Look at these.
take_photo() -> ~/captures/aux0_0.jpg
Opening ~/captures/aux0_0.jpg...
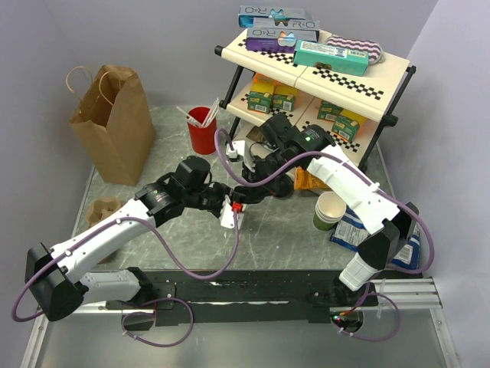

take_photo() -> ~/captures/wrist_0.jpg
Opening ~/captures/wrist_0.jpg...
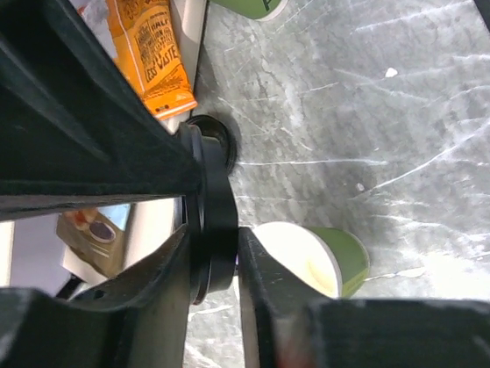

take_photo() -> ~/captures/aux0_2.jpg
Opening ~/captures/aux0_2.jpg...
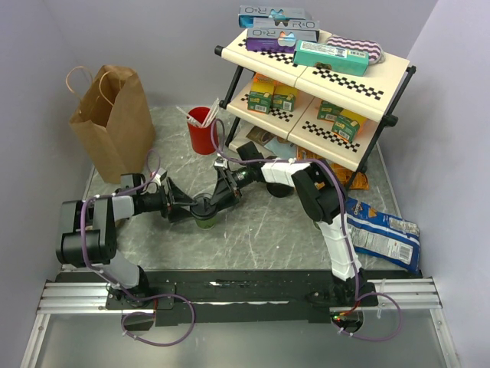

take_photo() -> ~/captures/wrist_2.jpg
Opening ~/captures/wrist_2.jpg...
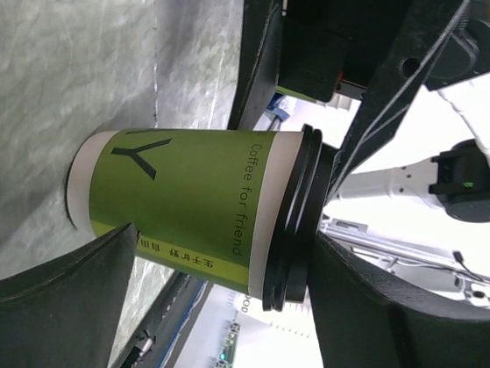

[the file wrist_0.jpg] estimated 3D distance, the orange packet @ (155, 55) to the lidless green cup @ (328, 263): 33.9 cm.
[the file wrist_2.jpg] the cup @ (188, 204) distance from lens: 14.4 cm.
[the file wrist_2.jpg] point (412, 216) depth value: 94.7 cm.
